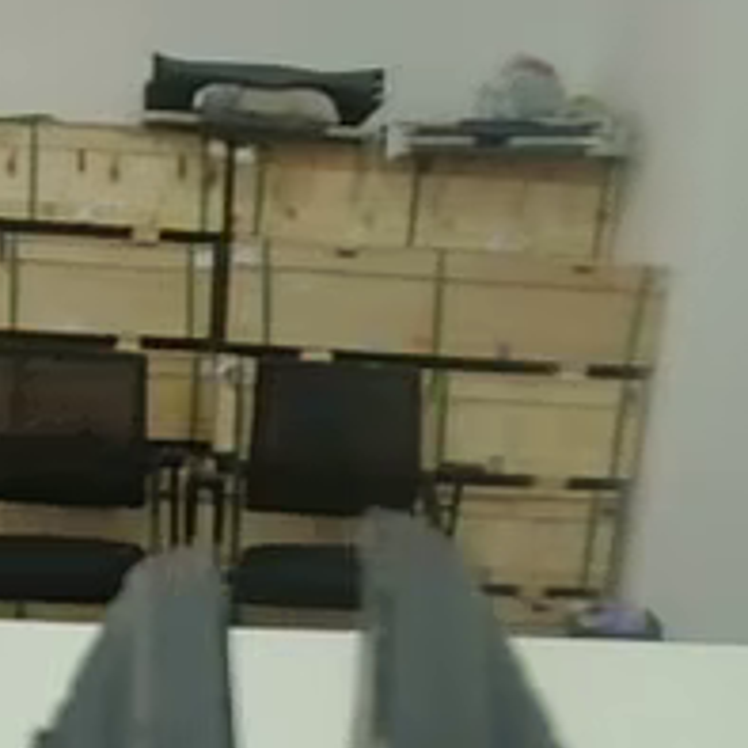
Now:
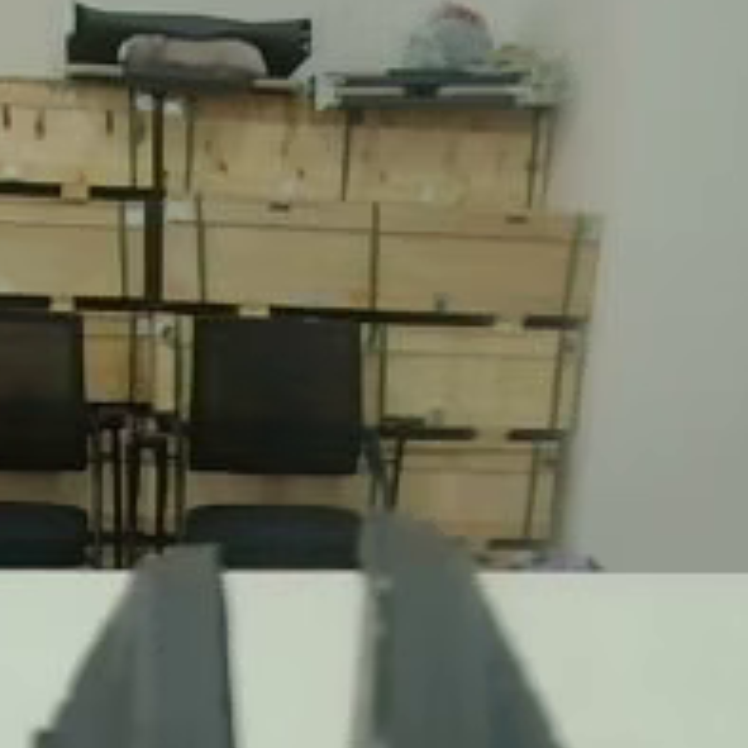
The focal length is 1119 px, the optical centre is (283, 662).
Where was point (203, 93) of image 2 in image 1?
[275, 140]
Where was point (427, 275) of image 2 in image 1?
[490, 322]
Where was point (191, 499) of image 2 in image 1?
[246, 538]
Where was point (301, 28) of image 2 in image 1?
[374, 78]
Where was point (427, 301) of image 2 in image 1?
[490, 349]
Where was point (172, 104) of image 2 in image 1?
[244, 151]
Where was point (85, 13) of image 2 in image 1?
[164, 62]
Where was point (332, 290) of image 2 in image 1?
[395, 335]
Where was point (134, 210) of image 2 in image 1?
[203, 254]
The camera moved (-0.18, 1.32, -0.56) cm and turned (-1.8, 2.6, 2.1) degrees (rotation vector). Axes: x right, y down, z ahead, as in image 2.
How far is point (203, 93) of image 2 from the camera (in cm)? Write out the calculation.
In image 1: (275, 140)
Lens distortion: small
Corrected for the turn = (275, 140) rotated by (1.8, -2.6, -2.1) degrees = (204, 97)
Shift in y = 97 - 93 = 4 px, too small to triangulate
Depth by eye ≈ 264.4 cm
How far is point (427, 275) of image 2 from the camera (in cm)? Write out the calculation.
In image 1: (490, 322)
Lens distortion: small
Corrected for the turn = (490, 322) rotated by (1.8, -2.6, -2.1) degrees = (426, 279)
Shift in y = 279 - 275 = 4 px, too small to triangulate
Depth by eye ≈ 273.4 cm
